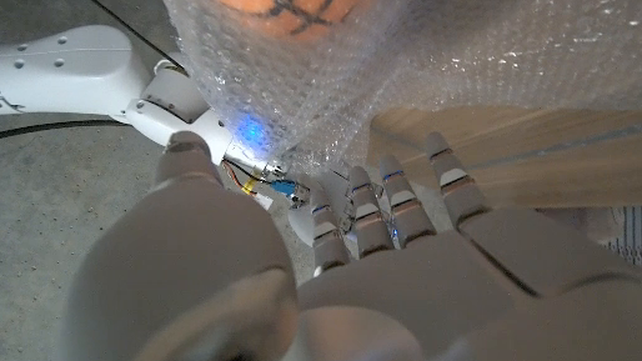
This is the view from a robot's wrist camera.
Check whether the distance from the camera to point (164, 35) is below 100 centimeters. yes
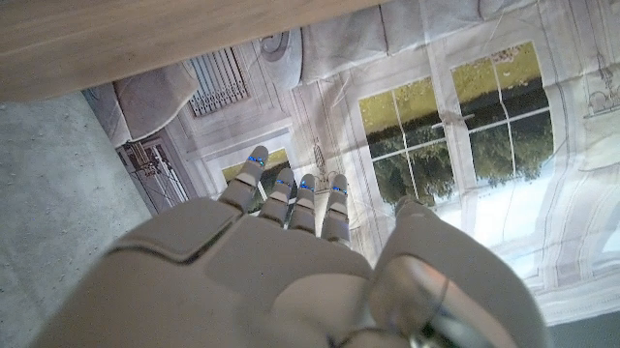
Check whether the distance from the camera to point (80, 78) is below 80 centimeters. yes
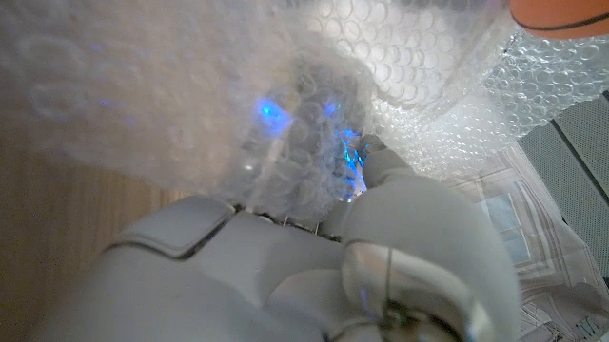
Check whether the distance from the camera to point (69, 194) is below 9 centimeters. no
